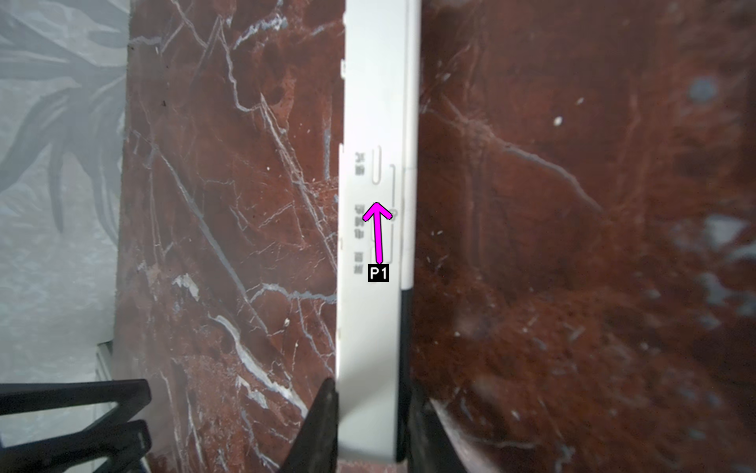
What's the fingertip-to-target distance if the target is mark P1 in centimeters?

6.2

